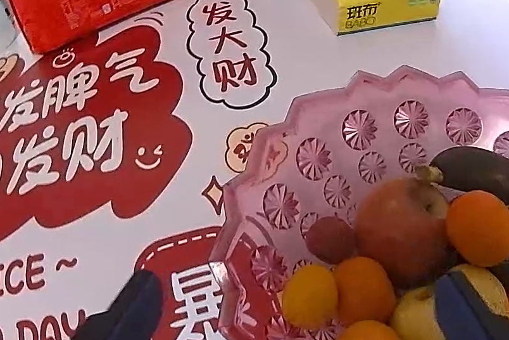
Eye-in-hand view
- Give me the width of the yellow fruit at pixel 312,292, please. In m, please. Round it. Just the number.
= 0.03
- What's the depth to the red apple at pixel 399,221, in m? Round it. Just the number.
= 0.22
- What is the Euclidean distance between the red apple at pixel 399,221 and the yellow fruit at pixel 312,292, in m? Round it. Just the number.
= 0.07
